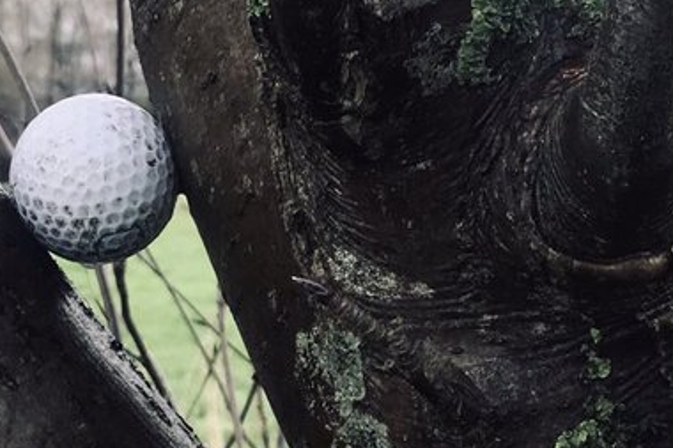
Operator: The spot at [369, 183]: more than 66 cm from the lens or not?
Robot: no
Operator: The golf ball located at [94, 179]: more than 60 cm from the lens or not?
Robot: no
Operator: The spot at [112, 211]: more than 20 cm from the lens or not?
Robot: yes
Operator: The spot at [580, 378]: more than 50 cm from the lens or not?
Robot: no
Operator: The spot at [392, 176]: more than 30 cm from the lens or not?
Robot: yes
